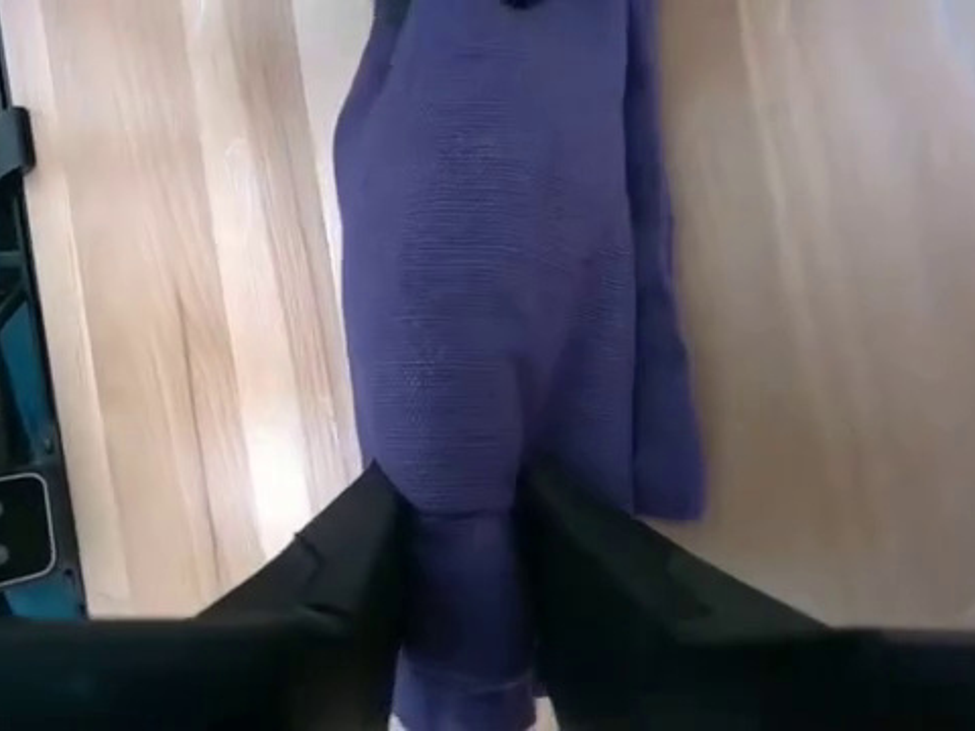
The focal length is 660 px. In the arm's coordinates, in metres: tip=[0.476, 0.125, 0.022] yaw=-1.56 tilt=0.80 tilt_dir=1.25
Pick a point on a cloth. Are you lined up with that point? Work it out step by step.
Cloth: pixel (516, 354)
Where the gripper would land if lowered straight down: (534, 458)
Offset right in the picture ≈ 0.014 m (as if seen from straight overhead; perspective puts the point's pixel left of the landing spot)
Offset up in the picture ≈ 0.023 m
Picture right, in the arm's axes = (cos(yaw), sin(yaw)) = (cos(-1.56), sin(-1.56)) = (0.011, -1.000)
Picture up, in the arm's axes = (-sin(yaw), cos(yaw)) = (1.000, 0.011)
Move = offset right × picture right + offset up × picture up = 0.014 × (0.011, -1.000) + 0.023 × (1.000, 0.011) = (0.023, -0.014) m
New position = tip + move = (0.476, 0.125) + (0.023, -0.014) = (0.499, 0.111) m
Length of the move = √(0.023² + (-0.014)²) = 0.027 m
Lined up (within 0.02 m)? 0.027 ≥ 0.02, so no
